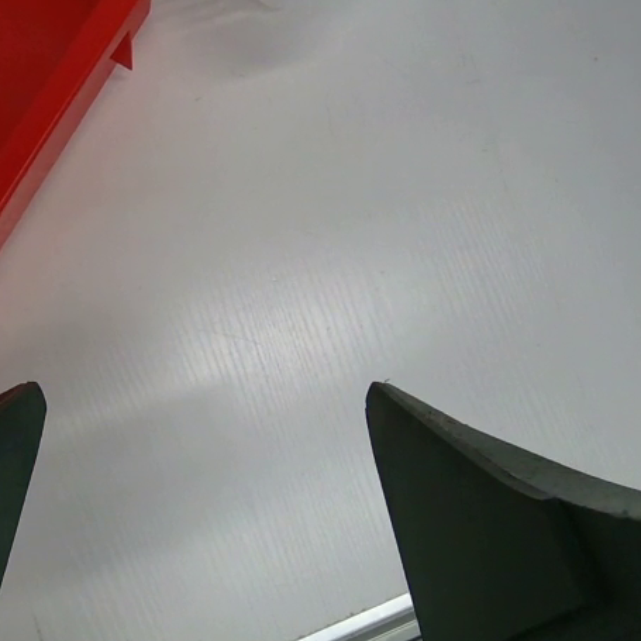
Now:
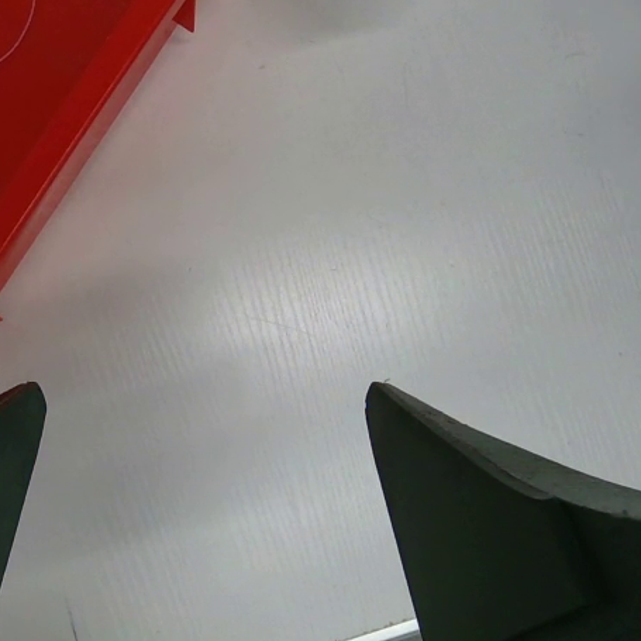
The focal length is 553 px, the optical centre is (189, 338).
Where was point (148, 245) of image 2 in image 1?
[99, 267]
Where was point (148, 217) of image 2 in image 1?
[98, 241]
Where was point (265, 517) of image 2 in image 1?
[225, 520]
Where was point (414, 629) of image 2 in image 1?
[377, 620]
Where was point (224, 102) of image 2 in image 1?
[164, 132]
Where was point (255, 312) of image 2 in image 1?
[204, 324]
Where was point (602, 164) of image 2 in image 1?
[507, 175]
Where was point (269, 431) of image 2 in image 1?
[224, 437]
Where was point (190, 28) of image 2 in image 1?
[129, 66]
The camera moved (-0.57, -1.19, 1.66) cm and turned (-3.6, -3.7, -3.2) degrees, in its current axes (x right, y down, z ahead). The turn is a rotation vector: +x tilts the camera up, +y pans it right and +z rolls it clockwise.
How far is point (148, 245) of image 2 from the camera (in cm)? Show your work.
Same point in image 1: (99, 267)
Lens distortion: small
Without the rotation = (99, 267) rotated by (3.6, 3.7, 3.2) degrees = (140, 228)
Disparity in y = 228 − 245 = -17 px
Pixels from centre = 228 − 338 = -110 px
Depth = (focal length × move down − pixels from centre × move ahead) / disparity = (553 × (-1.19) − (-110) × 1.66) / (-17) = (-658.07 − (-182.6)) / (-17) = -475.47 / (-17) = 28.0 cm
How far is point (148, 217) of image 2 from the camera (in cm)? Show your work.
Same point in image 1: (98, 241)
Lens distortion: small
Without the rotation = (98, 241) rotated by (3.6, 3.7, 3.2) degrees = (140, 202)
Disparity in y = 202 − 217 = -15 px
Pixels from centre = 202 − 338 = -136 px
Depth = (focal length × move down − pixels from centre × move ahead) / disparity = (553 × (-1.19) − (-136) × 1.66) / (-15) = (-658.07 − (-225.76)) / (-15) = -432.31 / (-15) = 28.8 cm
